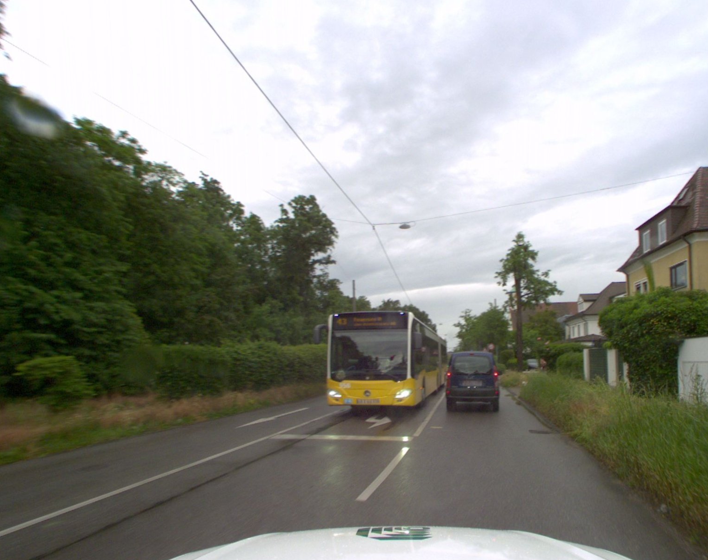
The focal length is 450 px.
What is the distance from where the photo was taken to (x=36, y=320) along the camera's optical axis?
15.3m

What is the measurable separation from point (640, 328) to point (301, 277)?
3676 centimetres

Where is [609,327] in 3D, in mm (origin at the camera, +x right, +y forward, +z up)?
(9108, 15332, -1671)

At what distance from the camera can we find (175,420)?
11.7 meters

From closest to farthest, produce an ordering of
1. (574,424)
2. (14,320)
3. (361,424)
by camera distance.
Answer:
1. (574,424)
2. (361,424)
3. (14,320)

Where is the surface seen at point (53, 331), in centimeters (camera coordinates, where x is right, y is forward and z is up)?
(-966, 1531, -174)

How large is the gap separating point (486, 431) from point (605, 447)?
3103 mm

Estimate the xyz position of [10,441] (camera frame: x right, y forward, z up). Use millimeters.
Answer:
(-5863, 7847, -2764)

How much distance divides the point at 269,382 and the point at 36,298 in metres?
8.12

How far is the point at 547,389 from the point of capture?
1126 cm

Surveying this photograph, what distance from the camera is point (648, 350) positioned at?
12650mm

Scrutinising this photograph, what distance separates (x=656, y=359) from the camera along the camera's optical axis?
12.6 metres

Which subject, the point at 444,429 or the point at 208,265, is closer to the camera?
the point at 444,429

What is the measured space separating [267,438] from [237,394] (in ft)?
21.7

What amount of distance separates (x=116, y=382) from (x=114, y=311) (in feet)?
8.56

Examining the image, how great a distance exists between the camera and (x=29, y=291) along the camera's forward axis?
16297 millimetres

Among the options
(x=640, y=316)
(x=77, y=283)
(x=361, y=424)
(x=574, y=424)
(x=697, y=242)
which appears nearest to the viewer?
(x=574, y=424)

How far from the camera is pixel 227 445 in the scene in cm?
794

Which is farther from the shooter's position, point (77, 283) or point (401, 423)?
point (77, 283)

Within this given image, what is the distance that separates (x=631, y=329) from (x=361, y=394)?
8512 mm

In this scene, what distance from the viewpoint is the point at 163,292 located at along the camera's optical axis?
23201 mm

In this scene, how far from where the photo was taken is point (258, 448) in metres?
7.42

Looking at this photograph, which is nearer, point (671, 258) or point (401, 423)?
point (401, 423)
